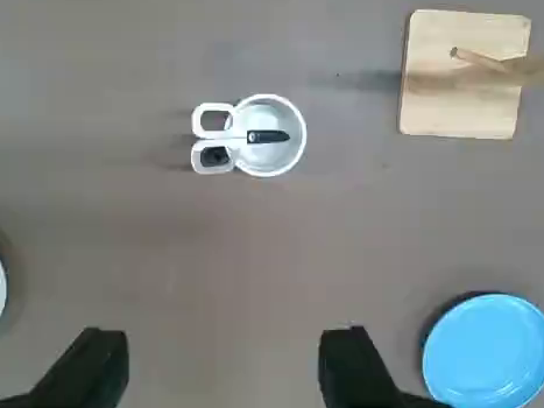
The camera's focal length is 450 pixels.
Estimate how far the blue plate @ <487, 353> lies from the black edged scissors @ <213, 139> in the physical scene. Use a full sentence.

The segment joining the black edged scissors @ <213, 139> and the blue plate @ <487, 353> has a length of 0.52 m.

Tell me the distance between the camera and the white mug @ <287, 157>. Use a full sentence.

The range from the camera to the white mug @ <287, 157> is 0.55 m.

Which is the far one, the blue plate @ <487, 353> or the black edged scissors @ <213, 139>? Use a full sentence.

Of the two, the blue plate @ <487, 353> and the black edged scissors @ <213, 139>, the farther is the blue plate.

Find the depth of the surface at <56, 278>. Use a full sentence.

The estimated depth of the surface at <56, 278> from the camera is 0.62 m.

What distance is there between the white mug @ <287, 157> and the surface at <56, 278>? Use a full sentence.

The Euclidean distance from the white mug @ <287, 157> to the surface at <56, 278> measures 0.37 m.

Estimate depth: the surface at <405, 68>. Use a full sentence.

From the viewpoint of this photo, the surface at <405, 68> is 0.59 m away.

What's the distance from my viewpoint to the surface at <394, 374>? Use a full sentence.

Judging by eye, the surface at <394, 374> is 0.69 m from the camera.

How far is the surface at <456, 240> located from the surface at <394, 374>? Use a full sentence.

The surface at <456, 240> and the surface at <394, 374> sit about 0.22 m from each other.

